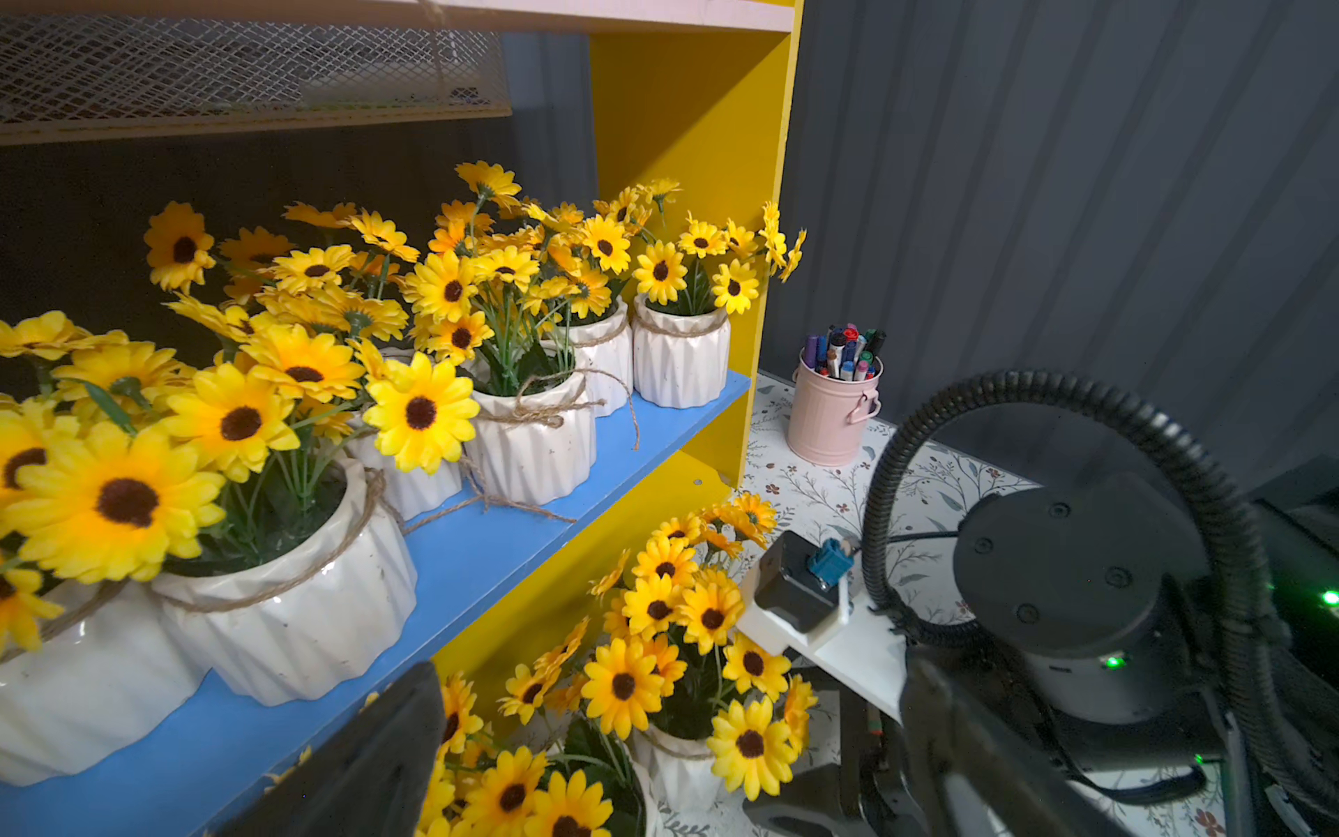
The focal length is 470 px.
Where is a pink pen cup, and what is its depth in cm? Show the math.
Location: (834, 408)
Endpoints: (792, 408), (876, 414)
Span in pixels = sqrt((876 - 792)^2 + (414 - 408)^2) = 84 px
Physical span: about 9.5 cm
Depth = focal length * physical span / span in pixels = 470 * 9.5 / 84 = 53.2 cm
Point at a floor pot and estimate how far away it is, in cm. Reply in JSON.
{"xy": [304, 640], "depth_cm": 20.6}
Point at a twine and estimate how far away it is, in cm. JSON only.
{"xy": [644, 323], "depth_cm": 39.4}
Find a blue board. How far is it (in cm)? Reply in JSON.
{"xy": [183, 780], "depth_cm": 20.0}
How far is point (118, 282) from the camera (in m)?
0.344
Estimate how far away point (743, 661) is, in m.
0.240
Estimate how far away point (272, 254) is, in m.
0.282
